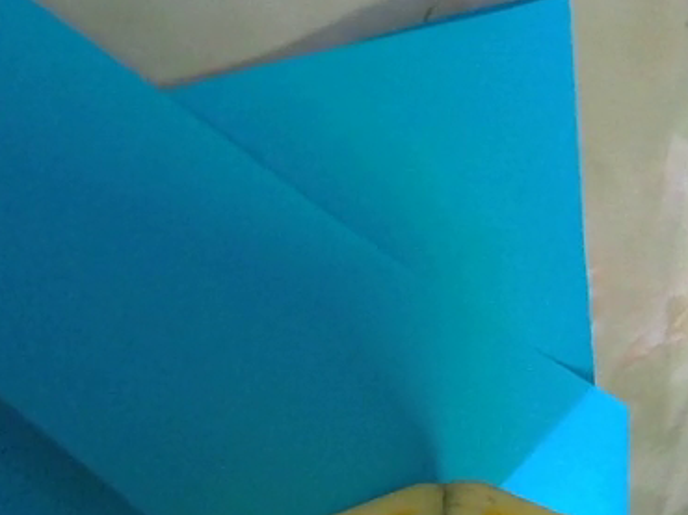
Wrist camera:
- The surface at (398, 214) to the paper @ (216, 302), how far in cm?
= 2.3
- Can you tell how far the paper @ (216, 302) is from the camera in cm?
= 7.0
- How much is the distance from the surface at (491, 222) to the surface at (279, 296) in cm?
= 3.0
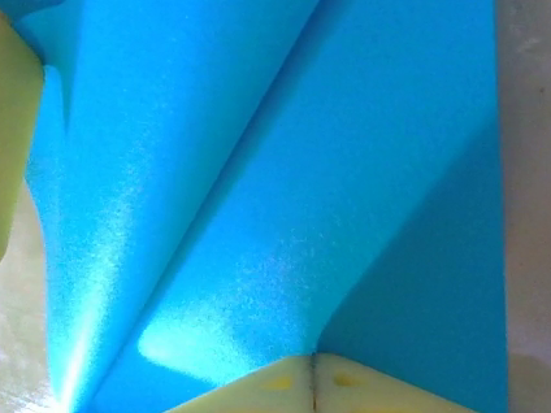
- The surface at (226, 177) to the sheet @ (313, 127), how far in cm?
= 1.9
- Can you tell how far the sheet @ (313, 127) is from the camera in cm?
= 7.4
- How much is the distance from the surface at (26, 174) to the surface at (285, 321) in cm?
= 6.3
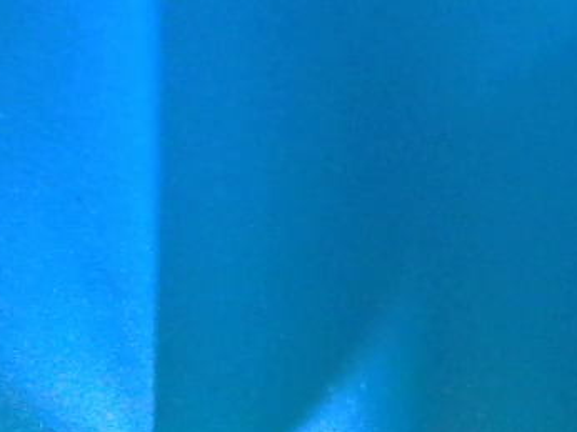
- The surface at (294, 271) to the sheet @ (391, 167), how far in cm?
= 1.6
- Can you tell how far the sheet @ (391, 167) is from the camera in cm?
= 7.0
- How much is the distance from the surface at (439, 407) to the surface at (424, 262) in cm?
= 2.0
